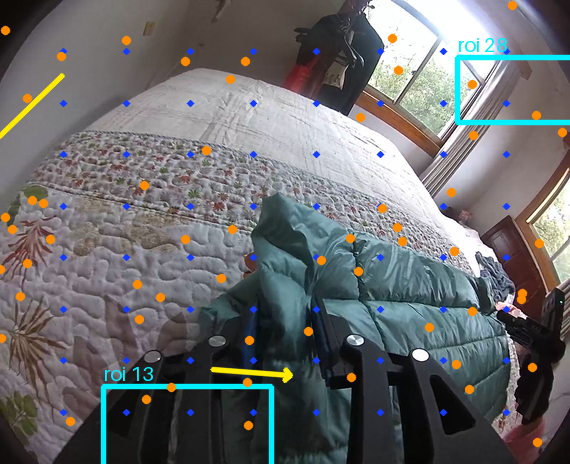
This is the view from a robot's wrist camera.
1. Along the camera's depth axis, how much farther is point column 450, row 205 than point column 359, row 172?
162.0 centimeters
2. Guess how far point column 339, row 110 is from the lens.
125.8 centimeters
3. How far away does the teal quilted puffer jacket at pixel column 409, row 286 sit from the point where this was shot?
17.9 centimeters
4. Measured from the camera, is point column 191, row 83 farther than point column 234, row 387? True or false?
true
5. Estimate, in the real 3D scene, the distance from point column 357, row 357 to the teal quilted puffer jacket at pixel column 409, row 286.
14.4 centimeters
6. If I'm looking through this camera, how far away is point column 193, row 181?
25.0 centimeters
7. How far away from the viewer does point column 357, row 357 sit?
6.8 centimeters
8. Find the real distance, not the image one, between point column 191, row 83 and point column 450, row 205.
280.4 centimeters
